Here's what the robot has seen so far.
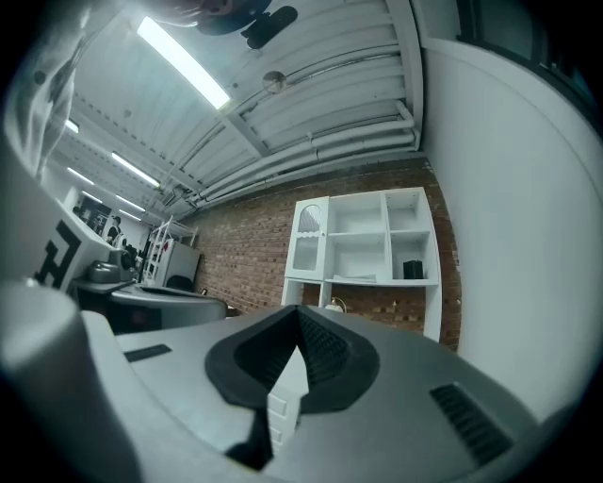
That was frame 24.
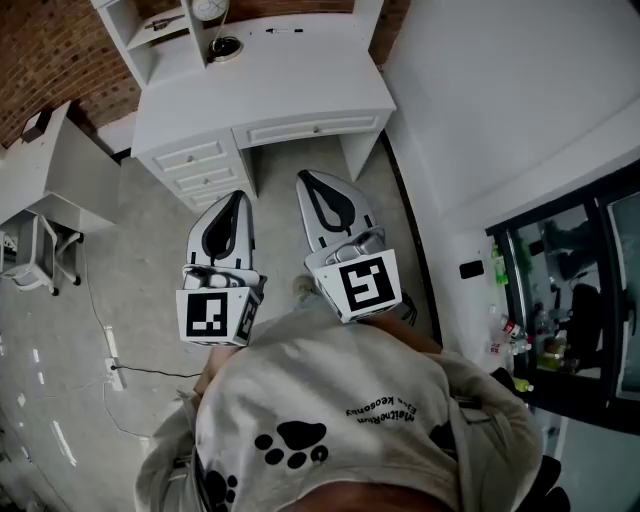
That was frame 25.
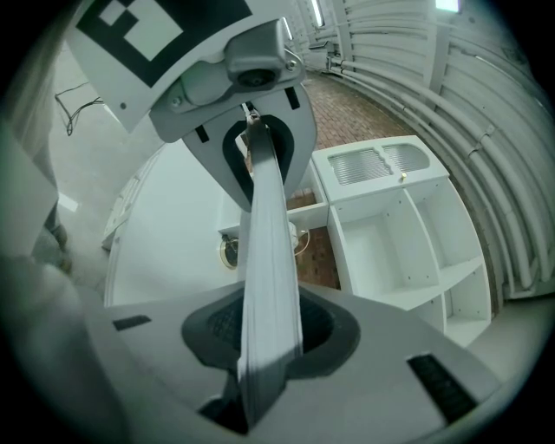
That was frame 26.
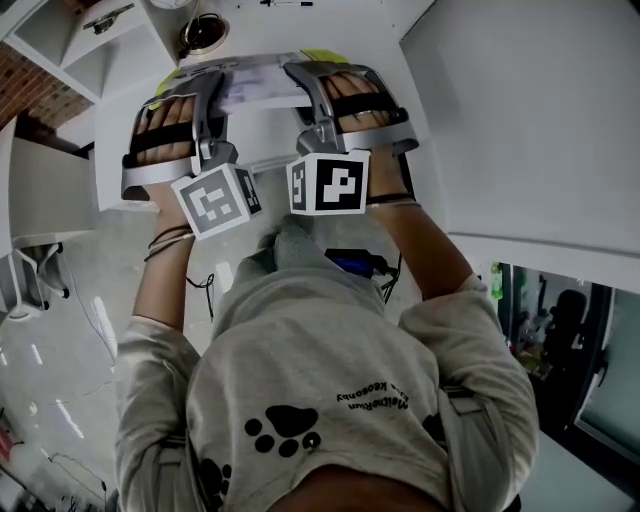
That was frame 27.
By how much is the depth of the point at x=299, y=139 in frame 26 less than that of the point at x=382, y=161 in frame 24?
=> 1.25 meters
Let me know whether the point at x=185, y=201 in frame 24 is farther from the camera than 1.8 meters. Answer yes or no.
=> yes
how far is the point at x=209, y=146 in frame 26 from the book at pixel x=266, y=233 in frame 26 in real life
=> 0.08 meters
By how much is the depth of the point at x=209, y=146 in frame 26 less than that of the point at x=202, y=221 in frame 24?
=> 2.77 meters
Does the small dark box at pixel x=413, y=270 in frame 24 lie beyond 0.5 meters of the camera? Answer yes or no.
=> yes
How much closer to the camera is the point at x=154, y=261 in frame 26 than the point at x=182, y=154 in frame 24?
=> 1.63 meters
